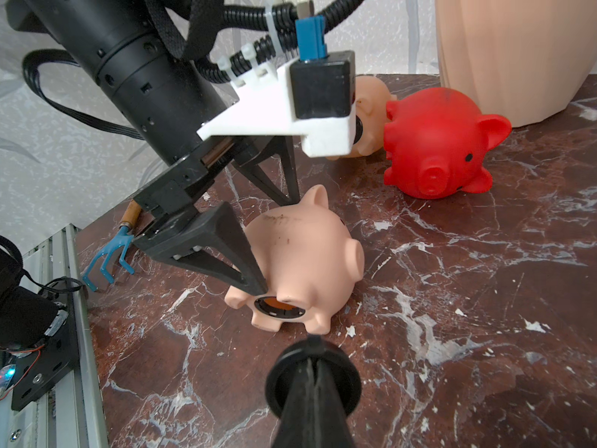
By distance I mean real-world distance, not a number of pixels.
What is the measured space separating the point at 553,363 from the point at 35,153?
2.752 ft

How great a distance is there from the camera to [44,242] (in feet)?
1.94

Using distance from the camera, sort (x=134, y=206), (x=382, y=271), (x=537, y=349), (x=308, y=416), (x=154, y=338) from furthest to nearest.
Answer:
(x=134, y=206), (x=154, y=338), (x=382, y=271), (x=537, y=349), (x=308, y=416)

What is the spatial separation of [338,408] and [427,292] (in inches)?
7.78

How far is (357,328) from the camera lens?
0.762ft

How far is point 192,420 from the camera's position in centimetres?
23.1

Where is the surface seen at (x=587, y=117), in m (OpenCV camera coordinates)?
(0.361, -0.124, 0.296)

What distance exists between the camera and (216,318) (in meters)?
0.29

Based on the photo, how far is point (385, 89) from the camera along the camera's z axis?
33.5cm

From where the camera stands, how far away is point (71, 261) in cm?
49.4

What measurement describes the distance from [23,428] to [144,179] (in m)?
0.51

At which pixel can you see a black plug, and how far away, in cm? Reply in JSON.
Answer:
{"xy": [283, 383], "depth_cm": 9.2}

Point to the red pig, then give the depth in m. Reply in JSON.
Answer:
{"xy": [434, 143], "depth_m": 0.239}

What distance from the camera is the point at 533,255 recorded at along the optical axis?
0.717 feet

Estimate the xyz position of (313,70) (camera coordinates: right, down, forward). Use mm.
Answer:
(7, -69, 122)

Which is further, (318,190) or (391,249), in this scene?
(391,249)

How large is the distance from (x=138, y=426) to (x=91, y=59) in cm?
28.5

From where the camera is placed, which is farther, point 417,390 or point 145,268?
point 145,268

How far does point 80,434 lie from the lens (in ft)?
0.85
